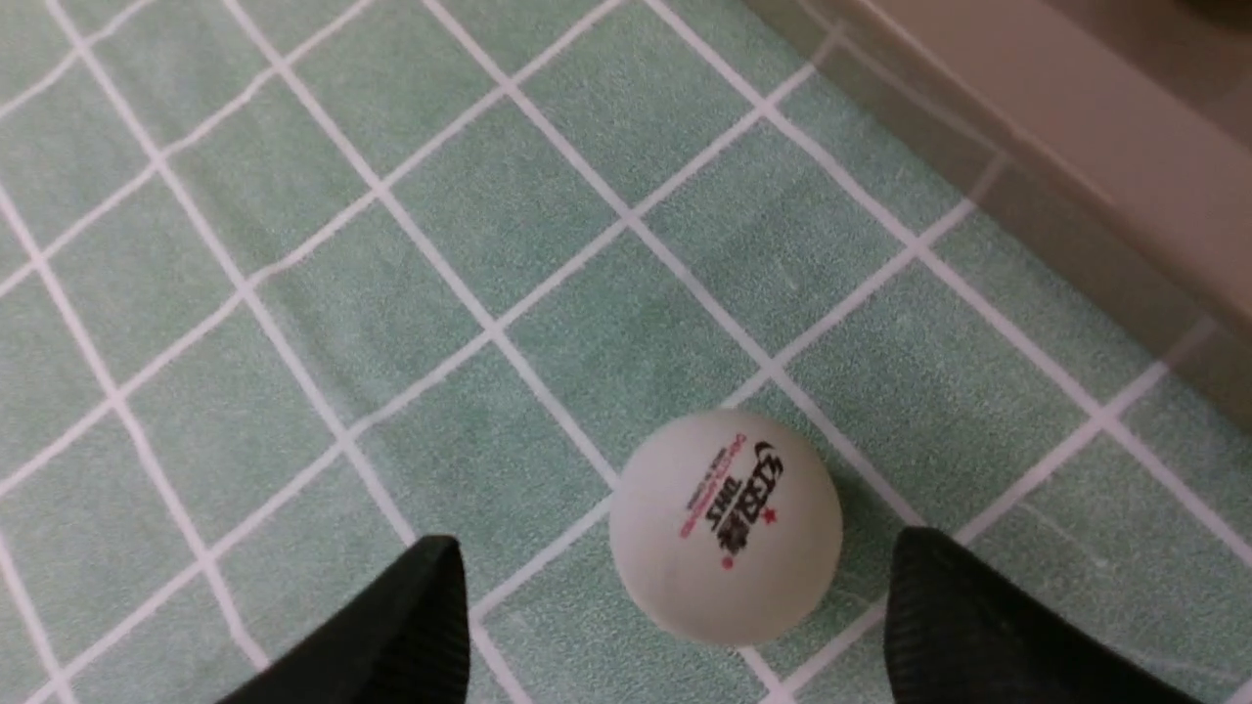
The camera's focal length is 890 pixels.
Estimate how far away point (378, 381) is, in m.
0.202
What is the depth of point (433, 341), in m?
0.203
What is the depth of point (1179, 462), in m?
0.168
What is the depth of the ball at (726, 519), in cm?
15.1
